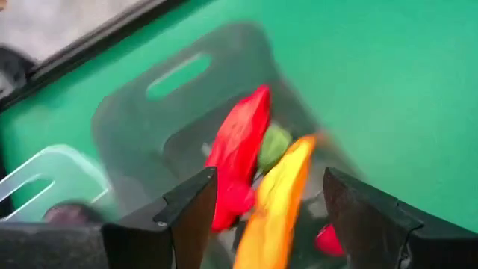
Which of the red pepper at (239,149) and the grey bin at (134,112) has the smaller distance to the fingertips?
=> the red pepper
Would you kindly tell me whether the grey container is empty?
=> No, it isn't empty.
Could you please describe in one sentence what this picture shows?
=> A blurry view past dark gripper fingers shows a grey container holding red, orange and green items, set on a green surface with part of another clear container at the left.
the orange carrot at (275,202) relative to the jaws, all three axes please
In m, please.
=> right by 0.011 m, down by 0.031 m and forward by 0.027 m
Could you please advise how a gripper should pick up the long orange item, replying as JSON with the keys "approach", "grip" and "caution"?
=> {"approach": "from above, with the fingers on either side of its long body", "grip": "close gently across its narrow width", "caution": "avoid catching the neighbouring items or the container's sides"}
